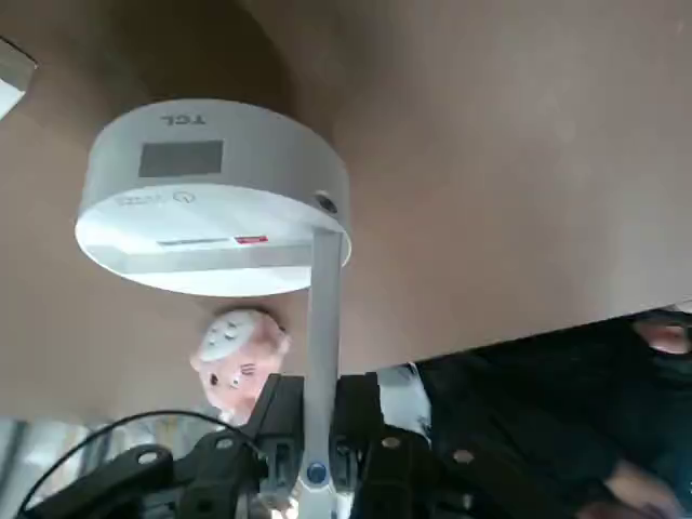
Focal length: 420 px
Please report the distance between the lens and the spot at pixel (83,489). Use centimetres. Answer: 8.7 cm
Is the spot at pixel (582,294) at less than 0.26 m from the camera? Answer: no
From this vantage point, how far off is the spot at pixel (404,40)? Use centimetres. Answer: 18.1 cm
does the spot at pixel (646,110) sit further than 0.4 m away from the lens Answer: no
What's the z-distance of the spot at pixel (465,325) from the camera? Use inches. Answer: 18.3 in
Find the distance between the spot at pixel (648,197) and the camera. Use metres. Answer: 0.284 m
